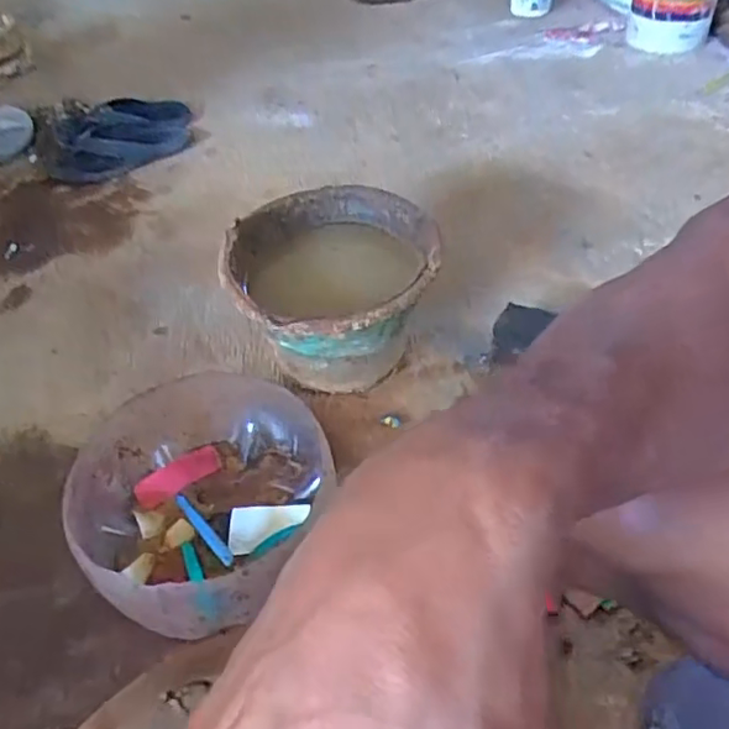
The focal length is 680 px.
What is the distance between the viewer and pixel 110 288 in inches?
41.53

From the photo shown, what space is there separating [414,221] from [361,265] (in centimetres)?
10.1

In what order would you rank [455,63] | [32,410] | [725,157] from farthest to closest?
1. [455,63]
2. [725,157]
3. [32,410]

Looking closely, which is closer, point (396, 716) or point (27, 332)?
point (396, 716)

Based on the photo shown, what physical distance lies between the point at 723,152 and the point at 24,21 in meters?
1.79

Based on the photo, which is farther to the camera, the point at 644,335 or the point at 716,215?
the point at 716,215

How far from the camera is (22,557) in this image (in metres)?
0.70

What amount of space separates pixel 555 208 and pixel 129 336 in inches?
26.76

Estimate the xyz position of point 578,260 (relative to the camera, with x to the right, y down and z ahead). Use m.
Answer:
(0.315, -0.153, 1.006)

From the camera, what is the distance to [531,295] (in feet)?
3.13

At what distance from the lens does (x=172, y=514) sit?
2.367 feet

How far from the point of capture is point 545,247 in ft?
3.33

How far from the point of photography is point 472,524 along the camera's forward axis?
0.518 feet

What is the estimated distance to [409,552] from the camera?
15.5 cm

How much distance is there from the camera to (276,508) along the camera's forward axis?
2.326ft

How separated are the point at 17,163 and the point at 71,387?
2.170 ft

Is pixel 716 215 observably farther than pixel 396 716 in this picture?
Yes

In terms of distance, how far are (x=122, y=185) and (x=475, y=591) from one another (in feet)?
4.04

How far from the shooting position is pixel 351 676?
0.14 metres

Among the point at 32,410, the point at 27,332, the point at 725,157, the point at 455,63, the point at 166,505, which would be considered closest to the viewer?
the point at 166,505

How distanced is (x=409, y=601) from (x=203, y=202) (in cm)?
113.5

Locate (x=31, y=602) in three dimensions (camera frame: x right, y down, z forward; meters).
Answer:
(-0.327, 0.234, 0.672)

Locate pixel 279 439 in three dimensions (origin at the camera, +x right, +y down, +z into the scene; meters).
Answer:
(-0.093, 0.082, 0.752)
